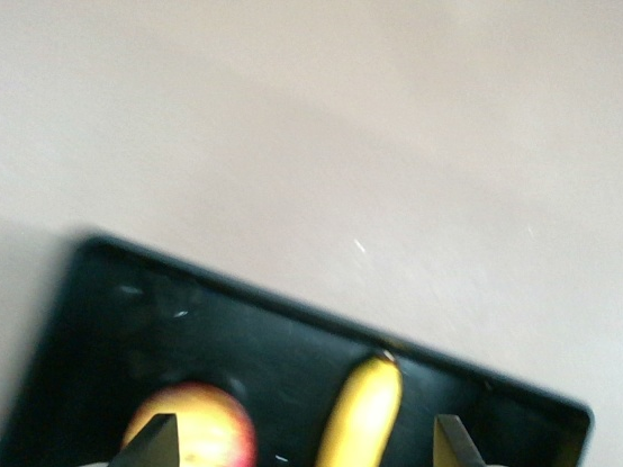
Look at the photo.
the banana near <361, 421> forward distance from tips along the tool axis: 0.145 metres.
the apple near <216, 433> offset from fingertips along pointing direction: 0.084 metres.
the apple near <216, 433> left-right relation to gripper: Left.
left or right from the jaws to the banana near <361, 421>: Right.
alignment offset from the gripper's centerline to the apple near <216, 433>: Left 0.058 metres, down 0.037 metres.
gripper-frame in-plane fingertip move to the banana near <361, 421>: Right 0.030 metres, down 0.056 metres.
